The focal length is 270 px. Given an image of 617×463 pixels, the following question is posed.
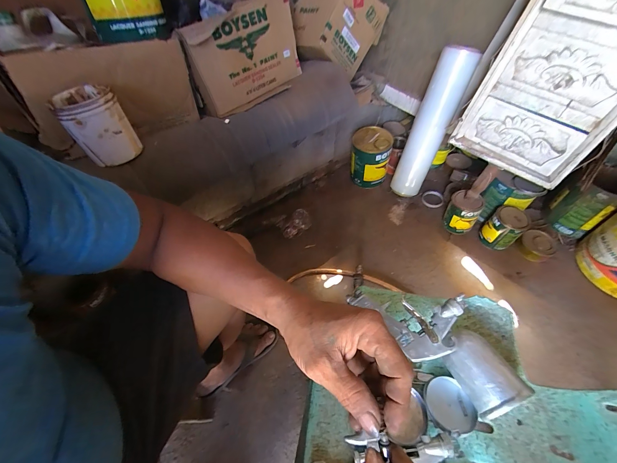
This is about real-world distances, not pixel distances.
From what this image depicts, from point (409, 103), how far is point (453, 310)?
0.926 metres

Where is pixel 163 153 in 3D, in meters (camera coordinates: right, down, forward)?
(-0.344, -0.183, 0.632)

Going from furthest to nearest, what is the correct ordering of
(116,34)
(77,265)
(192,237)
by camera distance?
(116,34) → (192,237) → (77,265)

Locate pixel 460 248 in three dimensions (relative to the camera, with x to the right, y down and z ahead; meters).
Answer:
(0.554, 0.062, 0.977)

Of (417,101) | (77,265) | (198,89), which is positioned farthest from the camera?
(417,101)

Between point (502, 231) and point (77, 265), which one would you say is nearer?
point (77, 265)

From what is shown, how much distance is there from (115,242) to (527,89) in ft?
3.134

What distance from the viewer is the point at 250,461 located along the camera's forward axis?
0.627 m

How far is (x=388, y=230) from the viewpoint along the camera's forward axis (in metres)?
1.054

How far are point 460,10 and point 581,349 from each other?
3.618ft

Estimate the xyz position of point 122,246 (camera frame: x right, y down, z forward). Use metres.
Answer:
(-0.200, 0.016, 0.287)

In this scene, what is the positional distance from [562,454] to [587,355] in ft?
1.966

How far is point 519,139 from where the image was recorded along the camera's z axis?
0.749 metres

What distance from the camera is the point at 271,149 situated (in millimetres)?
822

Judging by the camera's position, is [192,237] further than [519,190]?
No

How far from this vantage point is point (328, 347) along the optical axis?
23.3cm

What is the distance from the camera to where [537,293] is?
86.7 centimetres

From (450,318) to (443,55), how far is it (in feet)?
2.737

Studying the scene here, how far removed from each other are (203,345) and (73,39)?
0.865m

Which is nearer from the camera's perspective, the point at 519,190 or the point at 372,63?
the point at 519,190

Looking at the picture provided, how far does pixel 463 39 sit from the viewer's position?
0.930 meters

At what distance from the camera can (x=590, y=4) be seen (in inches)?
21.74

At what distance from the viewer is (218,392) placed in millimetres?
720
